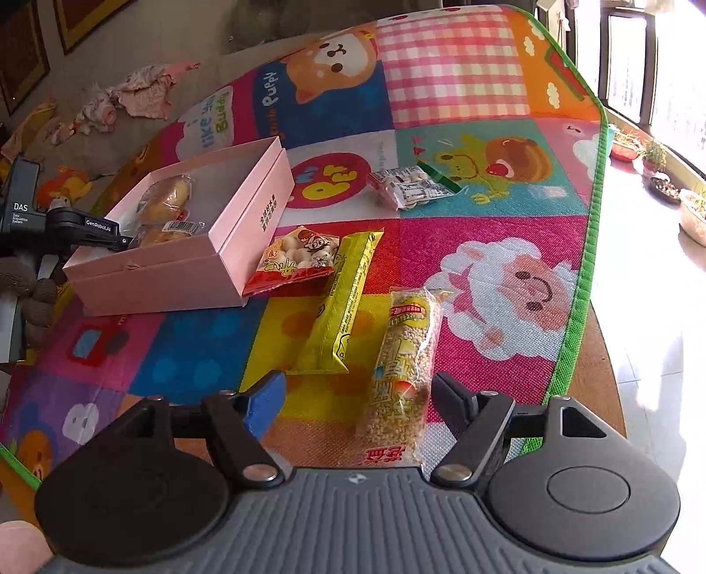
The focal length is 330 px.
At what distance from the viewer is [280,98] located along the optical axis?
0.407 metres

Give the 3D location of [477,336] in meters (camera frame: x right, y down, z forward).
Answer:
(0.075, 0.024, 0.195)

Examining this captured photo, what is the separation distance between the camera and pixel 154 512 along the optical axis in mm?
39

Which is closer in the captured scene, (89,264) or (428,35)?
(89,264)

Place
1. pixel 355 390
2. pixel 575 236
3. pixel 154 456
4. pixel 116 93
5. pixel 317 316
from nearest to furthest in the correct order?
pixel 154 456
pixel 355 390
pixel 317 316
pixel 575 236
pixel 116 93

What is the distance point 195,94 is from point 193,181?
90.4 centimetres

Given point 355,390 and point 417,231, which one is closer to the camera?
point 355,390

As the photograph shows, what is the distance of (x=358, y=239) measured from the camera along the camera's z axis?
24.5 centimetres

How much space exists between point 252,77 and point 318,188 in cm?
26.2

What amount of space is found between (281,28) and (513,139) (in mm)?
997

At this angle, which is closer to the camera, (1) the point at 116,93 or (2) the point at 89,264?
(2) the point at 89,264

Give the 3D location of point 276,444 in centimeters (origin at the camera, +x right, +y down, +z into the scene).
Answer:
(-4.4, 8.1, 16.5)

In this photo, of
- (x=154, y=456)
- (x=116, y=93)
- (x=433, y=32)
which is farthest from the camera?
(x=116, y=93)

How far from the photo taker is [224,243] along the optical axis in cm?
21.4

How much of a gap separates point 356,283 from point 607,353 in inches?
6.95

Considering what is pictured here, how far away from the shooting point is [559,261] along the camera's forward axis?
0.746 feet

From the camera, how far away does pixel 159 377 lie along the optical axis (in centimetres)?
20.7

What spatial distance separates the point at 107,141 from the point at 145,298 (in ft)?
4.668

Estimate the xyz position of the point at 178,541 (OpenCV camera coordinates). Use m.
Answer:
(-0.027, 0.037, 0.034)

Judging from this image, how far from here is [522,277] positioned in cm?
22.2

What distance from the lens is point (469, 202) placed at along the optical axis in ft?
0.981

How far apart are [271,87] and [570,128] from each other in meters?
0.433

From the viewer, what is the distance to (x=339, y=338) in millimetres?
192
